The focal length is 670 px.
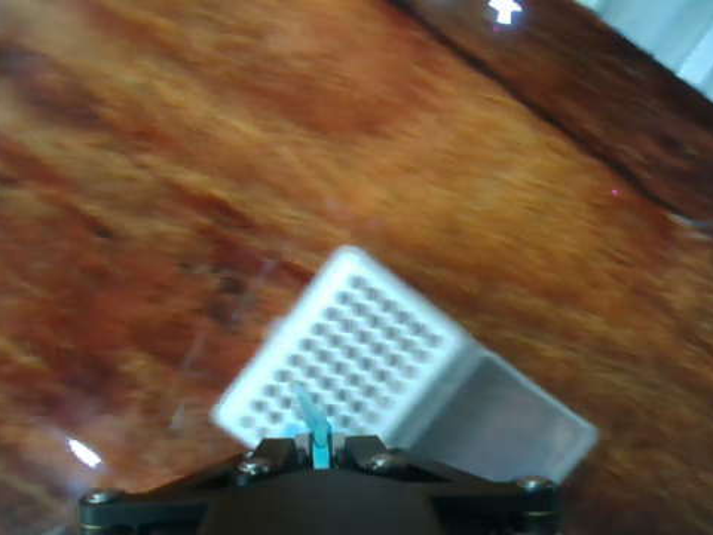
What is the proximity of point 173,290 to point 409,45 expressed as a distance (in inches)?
8.10

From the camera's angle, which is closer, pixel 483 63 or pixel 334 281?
pixel 334 281

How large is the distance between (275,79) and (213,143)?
54 millimetres

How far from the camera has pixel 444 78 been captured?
40.3 centimetres

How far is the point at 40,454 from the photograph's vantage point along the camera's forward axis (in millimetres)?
415

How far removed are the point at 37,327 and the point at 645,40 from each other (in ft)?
1.330

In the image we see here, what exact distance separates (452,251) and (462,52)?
0.390 feet

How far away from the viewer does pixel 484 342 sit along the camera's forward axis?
1.372 ft

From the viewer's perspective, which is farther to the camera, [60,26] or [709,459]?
[709,459]

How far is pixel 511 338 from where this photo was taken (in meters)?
0.419

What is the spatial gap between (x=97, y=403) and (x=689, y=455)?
1.217 feet

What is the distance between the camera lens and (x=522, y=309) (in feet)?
1.370

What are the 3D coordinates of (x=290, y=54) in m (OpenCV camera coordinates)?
(-0.039, -0.127, 0.399)

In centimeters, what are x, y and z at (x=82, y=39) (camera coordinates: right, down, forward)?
(-16.3, -13.6, 39.4)

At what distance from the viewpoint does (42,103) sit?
15.61 inches

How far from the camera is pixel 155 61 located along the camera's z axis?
15.61 inches

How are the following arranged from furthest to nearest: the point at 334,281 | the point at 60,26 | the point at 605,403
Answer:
the point at 605,403 > the point at 60,26 > the point at 334,281

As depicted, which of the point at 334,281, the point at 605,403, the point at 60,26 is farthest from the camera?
the point at 605,403

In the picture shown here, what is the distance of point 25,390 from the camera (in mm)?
411

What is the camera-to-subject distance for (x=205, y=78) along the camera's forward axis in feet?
1.307

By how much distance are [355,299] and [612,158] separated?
0.599 ft

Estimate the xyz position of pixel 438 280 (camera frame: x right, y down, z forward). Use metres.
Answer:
(0.051, 0.008, 0.414)

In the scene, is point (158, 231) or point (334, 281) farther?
point (158, 231)
